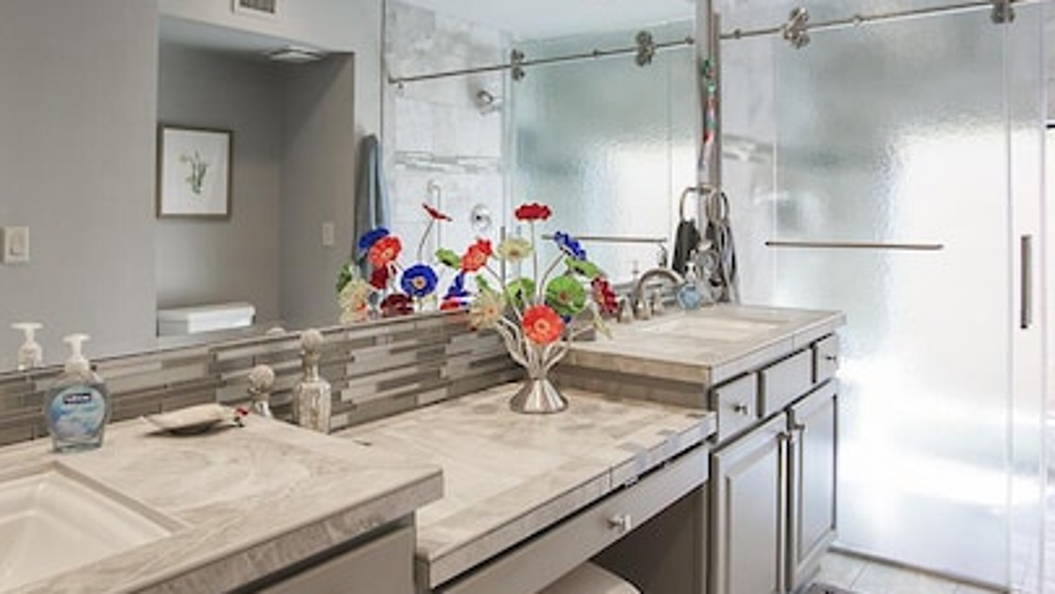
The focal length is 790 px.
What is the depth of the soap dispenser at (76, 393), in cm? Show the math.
Edge pixels: (67, 335), (82, 451)
True span ≈ 17.8 cm
Span in pixels = √((82 - 67)² + (451 - 335)²) = 117 px
Distance from the camera = focal length × true span / span in pixels = 790 × 17.8 / 117 = 120.2 cm
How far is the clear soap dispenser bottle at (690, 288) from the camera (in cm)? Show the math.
Edge pixels: (685, 263), (698, 308)
True span ≈ 17.1 cm
Span in pixels = √((698 - 685)² + (308 - 263)²) = 47 px
Distance from the camera = focal length × true span / span in pixels = 790 × 17.1 / 47 = 287.4 cm
